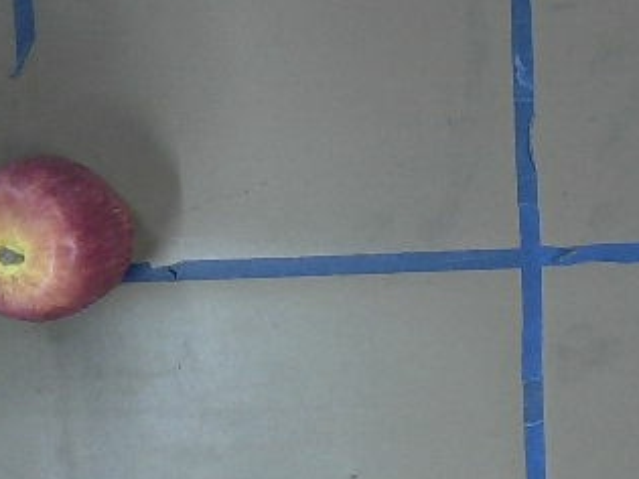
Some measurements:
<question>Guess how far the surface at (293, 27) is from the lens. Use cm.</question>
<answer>Approx. 46.3 cm.</answer>
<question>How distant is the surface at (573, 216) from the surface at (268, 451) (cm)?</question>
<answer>Approx. 19.3 cm.</answer>
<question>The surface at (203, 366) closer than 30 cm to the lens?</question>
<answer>Nope.</answer>
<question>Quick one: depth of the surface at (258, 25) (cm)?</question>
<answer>Approx. 46.6 cm.</answer>
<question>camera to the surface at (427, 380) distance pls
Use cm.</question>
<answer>Approx. 46.5 cm.</answer>
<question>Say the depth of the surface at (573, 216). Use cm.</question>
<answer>Approx. 44.8 cm.</answer>
